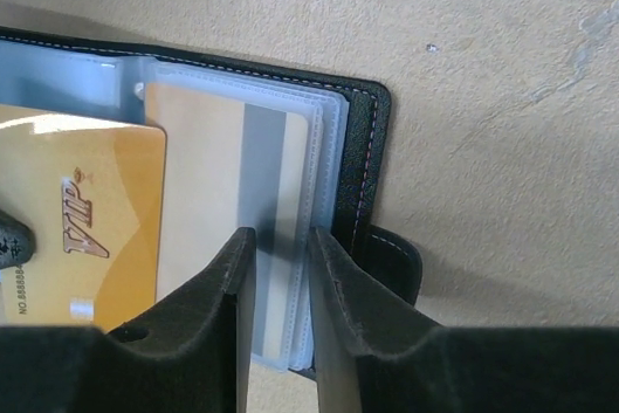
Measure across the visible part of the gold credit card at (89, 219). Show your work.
Physical size: about 4.9 cm
Edges: (10, 214), (159, 224)
Size in the image = sqrt((159 - 10)^2 + (224 - 214)^2) = 149 px
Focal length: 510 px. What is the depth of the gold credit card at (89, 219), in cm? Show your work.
Distance from the camera = focal length * physical size / size in the image = 510 * 4.9 / 149 = 16.8 cm
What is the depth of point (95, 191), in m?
0.163
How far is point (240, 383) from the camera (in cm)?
10.7
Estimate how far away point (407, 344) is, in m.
0.070
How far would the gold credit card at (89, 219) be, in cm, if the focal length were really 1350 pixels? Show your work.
Distance from the camera = focal length * physical size / size in the image = 1350 * 4.9 / 149 = 44.4 cm
